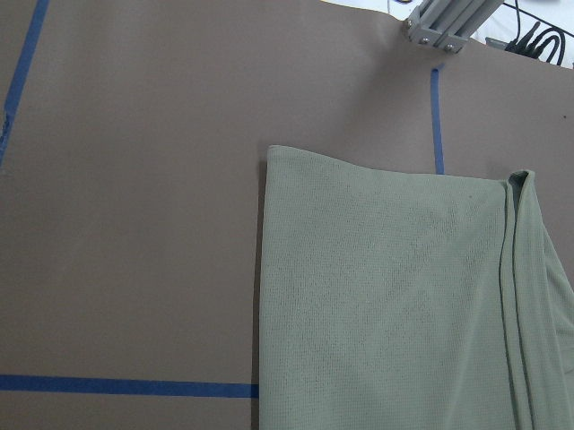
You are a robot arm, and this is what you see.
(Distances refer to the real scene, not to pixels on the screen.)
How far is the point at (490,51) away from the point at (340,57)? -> Measured in 3D, the distance from the point at (490,51) to the point at (340,57) is 0.208 m.
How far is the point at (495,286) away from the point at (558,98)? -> Measured in 3D, the distance from the point at (495,286) to the point at (558,98) is 0.280 m.
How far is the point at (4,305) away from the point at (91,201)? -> Measured in 3D, the distance from the point at (4,305) to the point at (91,201) is 0.095 m.
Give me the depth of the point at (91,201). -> The distance from the camera to the point at (91,201) comes out to 0.329 m.
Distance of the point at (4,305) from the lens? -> Looking through the camera, the point at (4,305) is about 0.292 m away.
